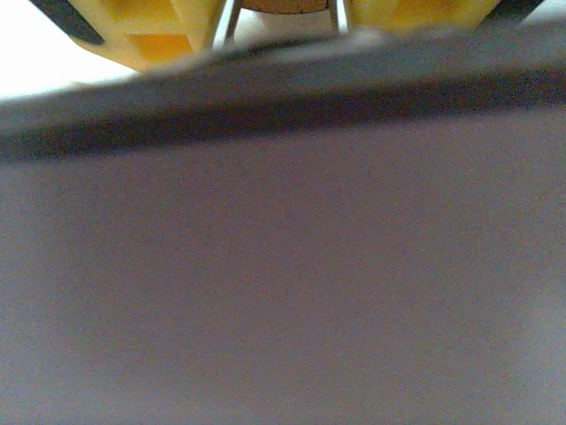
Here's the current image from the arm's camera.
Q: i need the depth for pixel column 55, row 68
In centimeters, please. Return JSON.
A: {"answer_cm": 11}
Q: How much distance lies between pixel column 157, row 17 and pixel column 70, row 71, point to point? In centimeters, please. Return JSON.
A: {"answer_cm": 7}
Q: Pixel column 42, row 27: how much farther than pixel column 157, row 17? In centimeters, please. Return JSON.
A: {"answer_cm": 5}
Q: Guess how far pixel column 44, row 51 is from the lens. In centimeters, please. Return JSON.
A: {"answer_cm": 11}
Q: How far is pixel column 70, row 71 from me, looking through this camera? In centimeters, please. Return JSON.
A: {"answer_cm": 11}
